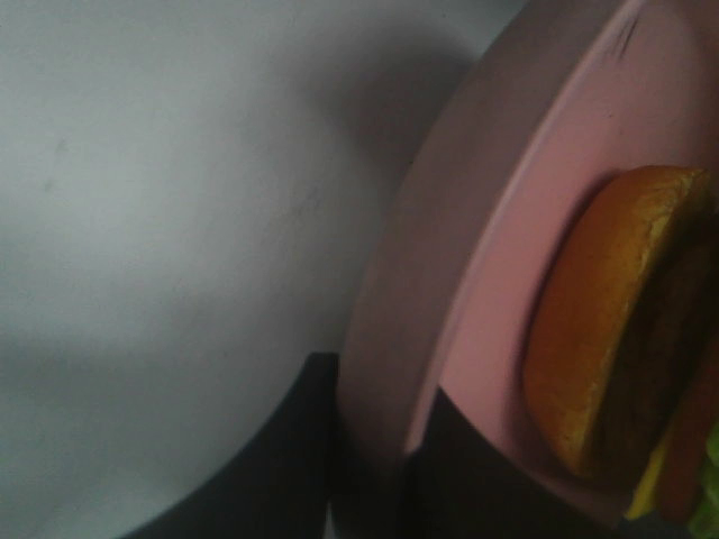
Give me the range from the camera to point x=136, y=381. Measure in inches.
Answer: About 6.2 inches.
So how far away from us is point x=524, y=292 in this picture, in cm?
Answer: About 14.9 centimeters.
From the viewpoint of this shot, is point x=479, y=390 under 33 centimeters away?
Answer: yes
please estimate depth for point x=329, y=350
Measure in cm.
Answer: Looks like 21.7 centimeters.
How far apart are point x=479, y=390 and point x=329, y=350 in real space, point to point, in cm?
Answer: 8.5 centimeters or so.
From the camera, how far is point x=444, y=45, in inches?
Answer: The depth is 8.3 inches.
